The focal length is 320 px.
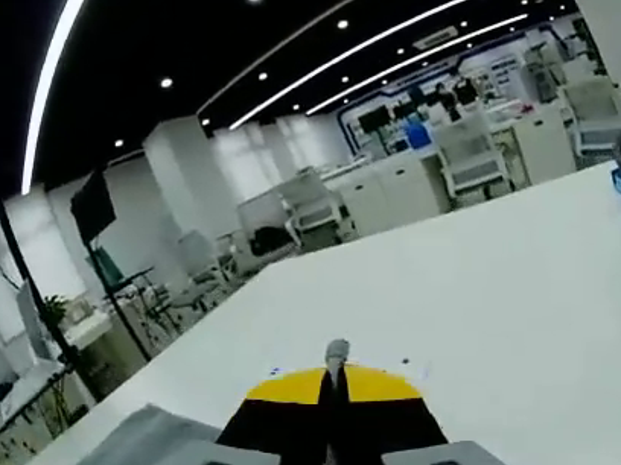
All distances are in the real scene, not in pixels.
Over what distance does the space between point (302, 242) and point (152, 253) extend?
9.881 feet

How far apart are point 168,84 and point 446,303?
163.87 inches

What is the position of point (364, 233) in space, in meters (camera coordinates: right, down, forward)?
(0.488, 0.007, 2.893)

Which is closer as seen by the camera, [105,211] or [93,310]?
[105,211]

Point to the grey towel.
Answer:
(338,356)

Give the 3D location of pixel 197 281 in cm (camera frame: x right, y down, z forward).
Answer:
(-123.4, 54.0, 333.7)

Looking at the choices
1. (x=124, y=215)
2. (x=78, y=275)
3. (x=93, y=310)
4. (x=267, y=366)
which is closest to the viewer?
(x=267, y=366)

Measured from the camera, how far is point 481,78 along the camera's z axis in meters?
4.652

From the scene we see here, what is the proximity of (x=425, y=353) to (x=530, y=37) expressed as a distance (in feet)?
21.593

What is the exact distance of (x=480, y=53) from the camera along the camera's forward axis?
470.1 centimetres

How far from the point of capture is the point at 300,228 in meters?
2.963

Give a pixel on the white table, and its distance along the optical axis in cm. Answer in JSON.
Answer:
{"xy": [506, 310], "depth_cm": 37.7}

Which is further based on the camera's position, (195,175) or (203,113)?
(203,113)

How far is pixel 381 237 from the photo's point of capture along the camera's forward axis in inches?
37.94

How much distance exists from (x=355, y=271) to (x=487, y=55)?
600.2cm

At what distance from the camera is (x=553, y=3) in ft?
11.569

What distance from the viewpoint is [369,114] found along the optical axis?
532.3cm

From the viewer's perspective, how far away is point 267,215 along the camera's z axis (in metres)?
3.049

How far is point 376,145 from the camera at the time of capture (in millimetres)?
5467
